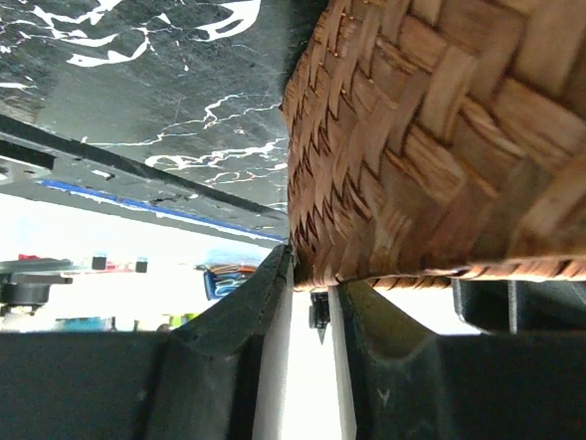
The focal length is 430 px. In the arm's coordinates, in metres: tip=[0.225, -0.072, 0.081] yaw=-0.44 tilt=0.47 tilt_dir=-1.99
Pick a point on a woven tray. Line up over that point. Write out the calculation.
Woven tray: at (515, 99)
Going straight down, the gripper lands at: (309, 217)
Gap right in the picture ~ 0.033 m
Gap up in the picture ~ 0.087 m
Picture right, in the arm's axes = (cos(yaw), sin(yaw)) = (cos(-0.44), sin(-0.44)) = (0.905, -0.426)
Picture up, in the arm's axes = (-sin(yaw), cos(yaw)) = (0.426, 0.905)
Move = gap right * picture right + gap up * picture up = 0.033 * (0.905, -0.426) + 0.087 * (0.426, 0.905) = (0.067, 0.065) m
Goal = tip + move = (0.225, -0.072) + (0.067, 0.065) = (0.292, -0.007) m
Length of the move = sqrt(0.067**2 + 0.065**2) = 0.093 m
Lined up already (within 0.02 m)? 0.093 >= 0.02, so no
